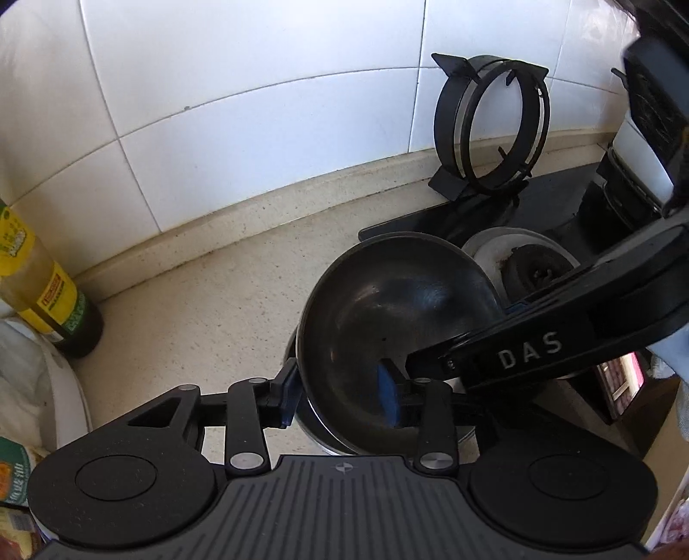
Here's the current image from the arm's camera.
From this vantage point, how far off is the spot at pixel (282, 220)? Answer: In camera coordinates, the spot at pixel (282, 220) has a depth of 0.370 metres.
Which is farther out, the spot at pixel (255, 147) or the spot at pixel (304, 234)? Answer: Depth comparison of the spot at pixel (255, 147) and the spot at pixel (304, 234): the farther is the spot at pixel (304, 234).
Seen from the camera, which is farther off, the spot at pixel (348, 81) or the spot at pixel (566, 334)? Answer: Between the spot at pixel (348, 81) and the spot at pixel (566, 334), the greater distance from the camera belongs to the spot at pixel (348, 81).
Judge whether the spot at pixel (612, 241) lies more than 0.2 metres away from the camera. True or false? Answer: True
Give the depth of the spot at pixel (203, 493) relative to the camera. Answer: Measured from the camera, the spot at pixel (203, 493) is 0.049 metres away.
